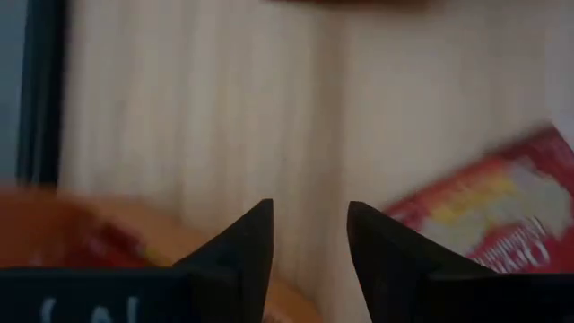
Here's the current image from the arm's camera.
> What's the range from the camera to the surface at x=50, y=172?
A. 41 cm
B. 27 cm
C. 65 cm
B. 27 cm
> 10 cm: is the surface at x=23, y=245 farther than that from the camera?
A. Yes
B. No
A. Yes
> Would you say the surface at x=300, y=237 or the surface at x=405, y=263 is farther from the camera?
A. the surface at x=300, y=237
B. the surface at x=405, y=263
A. the surface at x=300, y=237
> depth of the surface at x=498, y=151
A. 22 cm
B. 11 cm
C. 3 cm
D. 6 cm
A. 22 cm
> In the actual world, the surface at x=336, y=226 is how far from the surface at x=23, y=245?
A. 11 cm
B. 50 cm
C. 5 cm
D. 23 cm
D. 23 cm
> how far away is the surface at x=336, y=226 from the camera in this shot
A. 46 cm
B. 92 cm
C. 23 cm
C. 23 cm
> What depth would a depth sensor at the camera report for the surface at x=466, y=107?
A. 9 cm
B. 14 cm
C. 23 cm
C. 23 cm
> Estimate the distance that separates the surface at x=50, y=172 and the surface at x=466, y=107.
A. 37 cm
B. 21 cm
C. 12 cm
A. 37 cm
